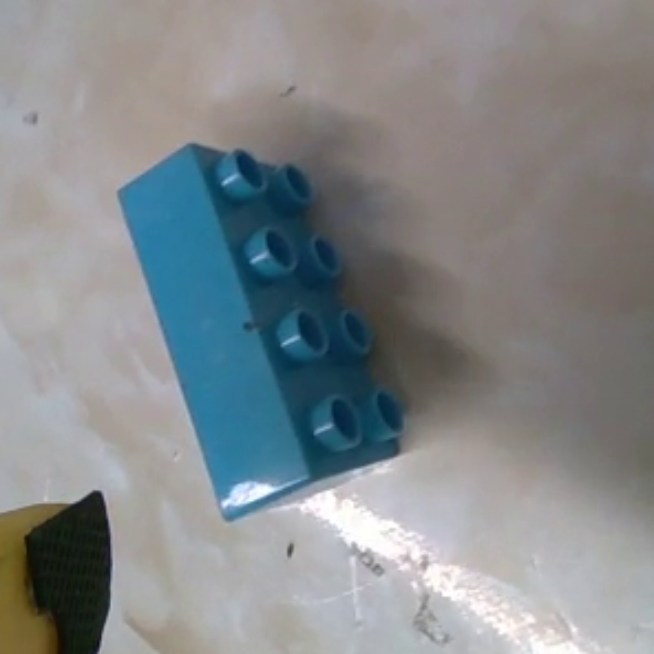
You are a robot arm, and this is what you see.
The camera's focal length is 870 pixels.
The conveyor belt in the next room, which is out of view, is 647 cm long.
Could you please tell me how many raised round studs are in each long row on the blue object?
There are four studs in each long row.

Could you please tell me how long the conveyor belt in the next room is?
The conveyor belt is 647 cm long.

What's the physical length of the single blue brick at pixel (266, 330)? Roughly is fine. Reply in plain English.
It's about 63 millimeters long.

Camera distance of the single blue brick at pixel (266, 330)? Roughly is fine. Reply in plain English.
Estimated at 147 millimeters.

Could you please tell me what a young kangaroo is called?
A joey

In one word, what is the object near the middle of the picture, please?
Brick

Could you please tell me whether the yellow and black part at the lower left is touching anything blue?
No, it is not touching anything blue.

